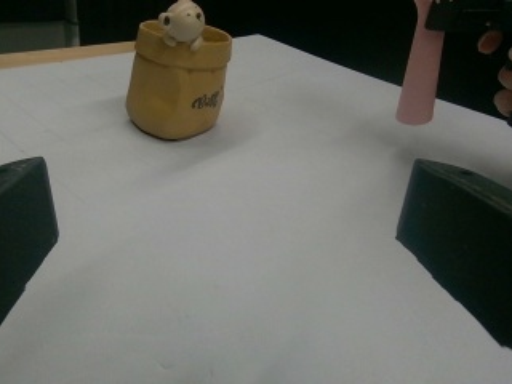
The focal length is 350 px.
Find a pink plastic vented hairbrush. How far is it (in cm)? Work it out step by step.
Pixel: (420, 80)
Edges: (408, 60), (439, 66)
Apparent size = √((439 − 408)² + (66 − 60)²) = 32 px
Physical size ≈ 2.5 cm
Distance from the camera = focal length × physical size ÷ apparent size = 350 × 2.5 ÷ 32 = 27.3 cm
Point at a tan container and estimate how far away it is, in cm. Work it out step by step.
Pixel: (175, 92)
Edges: (169, 138), (183, 43)
Apparent size = √((183 − 169)² + (138 − 43)²) = 96 px
Physical size ≈ 7.2 cm
Distance from the camera = focal length × physical size ÷ apparent size = 350 × 7.2 ÷ 96 = 26.2 cm
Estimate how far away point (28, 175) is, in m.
0.074
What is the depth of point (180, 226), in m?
0.208
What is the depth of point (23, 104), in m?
0.294
